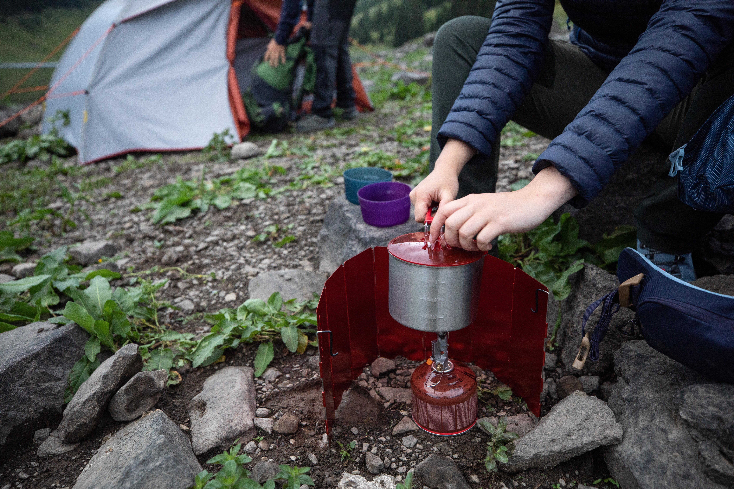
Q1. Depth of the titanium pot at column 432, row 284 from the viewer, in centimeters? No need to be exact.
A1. 81 centimeters.

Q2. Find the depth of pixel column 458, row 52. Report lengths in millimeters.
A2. 1068 millimeters.

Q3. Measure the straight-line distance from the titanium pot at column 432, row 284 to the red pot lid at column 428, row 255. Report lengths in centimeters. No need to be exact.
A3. 4 centimeters.

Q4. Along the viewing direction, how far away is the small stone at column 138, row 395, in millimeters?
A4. 991 millimeters.

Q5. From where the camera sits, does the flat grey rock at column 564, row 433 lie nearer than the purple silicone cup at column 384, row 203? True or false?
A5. True.

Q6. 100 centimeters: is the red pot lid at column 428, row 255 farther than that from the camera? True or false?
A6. False.

